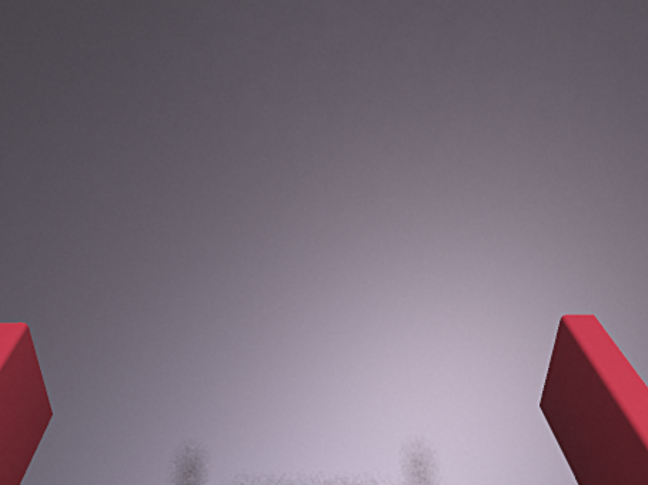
**Question:** Quick one: point x=162, y=16 nearer the lens than point x=343, y=323?
**Answer:** No

**Question:** Quick one: point x=6, y=111 nearer the lens than point x=537, y=238?
**Answer:** No

**Question:** Quick one: point x=73, y=241 nearer the lens than point x=484, y=62?
**Answer:** Yes

**Question:** For this image, determine the depth of point x=304, y=174. In m, please. Digits only.
**Answer:** 0.513

**Question:** Tell me how far it is between point x=537, y=238 and point x=484, y=62. In m, please. Digits only.
**Answer:** 0.196

**Question:** What's the as-the-crow-flies distance from point x=304, y=174 to point x=162, y=16 (m)? Digits only.
**Answer:** 0.251

